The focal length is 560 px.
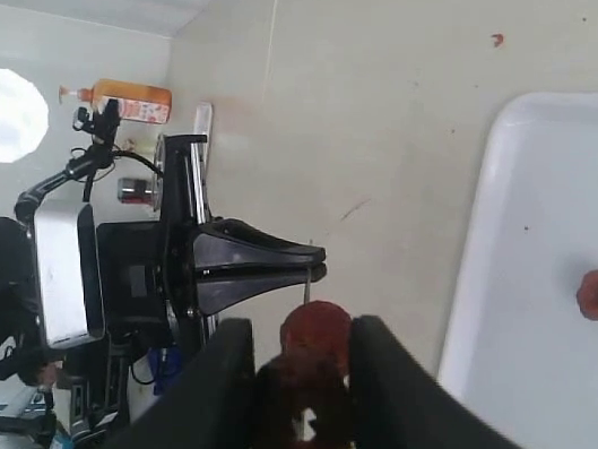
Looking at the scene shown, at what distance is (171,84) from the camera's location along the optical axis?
178.1cm

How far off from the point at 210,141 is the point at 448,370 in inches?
35.07

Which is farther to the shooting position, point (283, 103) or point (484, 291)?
point (283, 103)

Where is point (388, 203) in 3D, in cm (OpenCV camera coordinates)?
(7.6, -1.8, 47.5)

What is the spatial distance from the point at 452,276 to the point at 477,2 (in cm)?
19.1

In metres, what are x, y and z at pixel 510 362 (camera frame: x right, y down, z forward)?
(0.123, 0.080, 0.329)

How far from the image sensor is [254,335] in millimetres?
780

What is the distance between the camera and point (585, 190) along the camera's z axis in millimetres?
289

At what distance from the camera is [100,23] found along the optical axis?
68.73 inches

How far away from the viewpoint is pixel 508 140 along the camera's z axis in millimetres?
340

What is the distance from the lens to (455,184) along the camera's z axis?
1.285 ft

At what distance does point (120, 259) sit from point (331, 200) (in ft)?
1.13

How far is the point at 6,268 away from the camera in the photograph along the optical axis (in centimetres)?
32.3

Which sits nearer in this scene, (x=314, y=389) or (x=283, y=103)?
(x=314, y=389)

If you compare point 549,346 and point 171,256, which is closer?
point 171,256

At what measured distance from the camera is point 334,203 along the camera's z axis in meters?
0.57

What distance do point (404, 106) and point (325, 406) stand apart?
38.7 centimetres

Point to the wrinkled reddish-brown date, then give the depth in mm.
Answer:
(299, 430), 110 mm
